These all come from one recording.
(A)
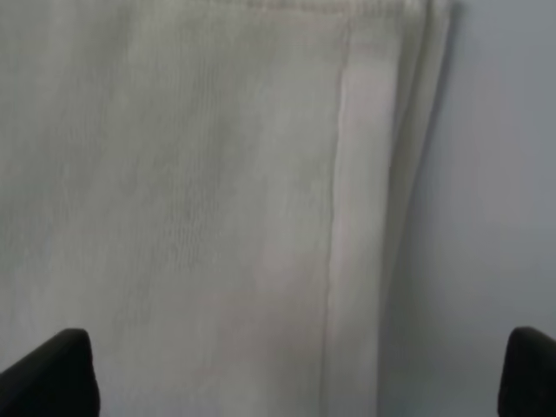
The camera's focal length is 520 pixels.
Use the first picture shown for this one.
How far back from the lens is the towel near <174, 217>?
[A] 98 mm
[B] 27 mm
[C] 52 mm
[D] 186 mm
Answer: [D]
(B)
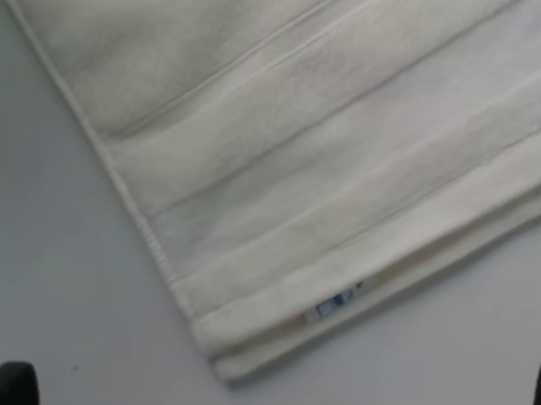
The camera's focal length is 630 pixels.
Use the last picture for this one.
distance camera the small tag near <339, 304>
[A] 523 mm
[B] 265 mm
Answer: [B]
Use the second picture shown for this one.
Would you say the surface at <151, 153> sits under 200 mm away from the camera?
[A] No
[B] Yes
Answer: [A]
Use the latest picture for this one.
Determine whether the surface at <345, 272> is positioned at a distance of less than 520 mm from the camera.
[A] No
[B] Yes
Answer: [B]
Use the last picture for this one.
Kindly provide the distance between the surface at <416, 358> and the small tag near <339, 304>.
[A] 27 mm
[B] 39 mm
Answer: [B]
